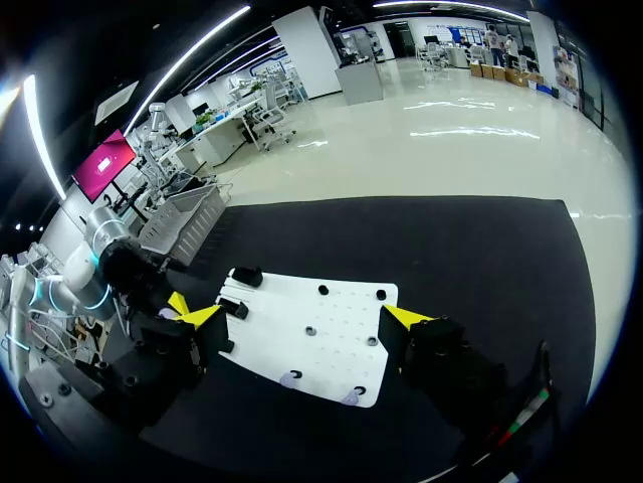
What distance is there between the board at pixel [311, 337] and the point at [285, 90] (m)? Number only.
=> 5.41
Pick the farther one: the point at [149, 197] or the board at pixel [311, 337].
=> point at [149, 197]
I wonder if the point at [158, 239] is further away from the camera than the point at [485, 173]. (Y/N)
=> N
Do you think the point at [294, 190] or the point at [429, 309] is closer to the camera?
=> point at [429, 309]
